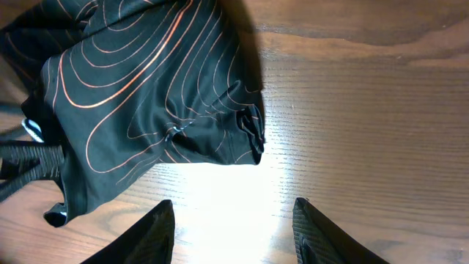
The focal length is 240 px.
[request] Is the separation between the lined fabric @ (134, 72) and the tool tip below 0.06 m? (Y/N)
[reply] N
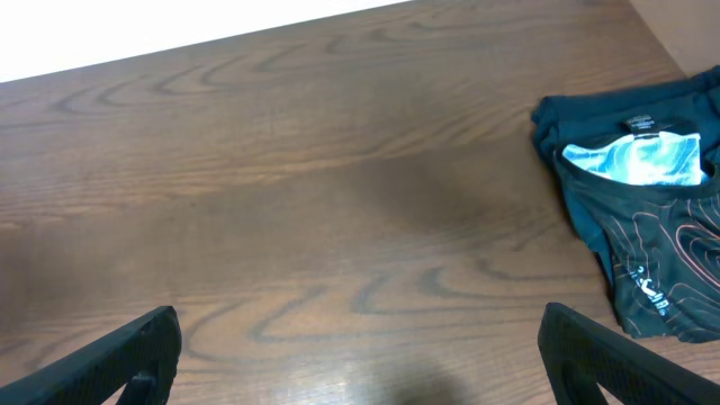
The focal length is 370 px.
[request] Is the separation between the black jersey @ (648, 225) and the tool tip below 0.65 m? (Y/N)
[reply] Y
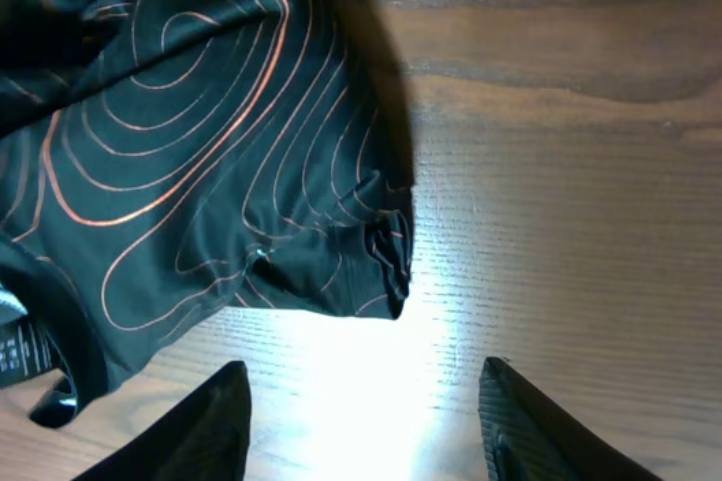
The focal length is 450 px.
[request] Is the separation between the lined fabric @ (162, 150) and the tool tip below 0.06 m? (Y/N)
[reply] N
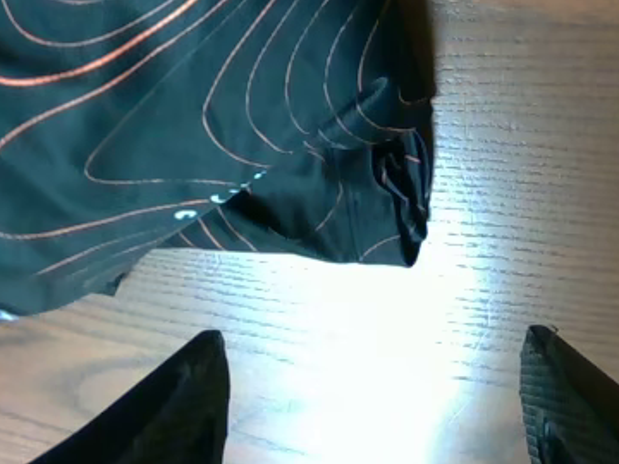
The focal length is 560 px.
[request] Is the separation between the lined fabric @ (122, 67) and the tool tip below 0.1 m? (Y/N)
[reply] N
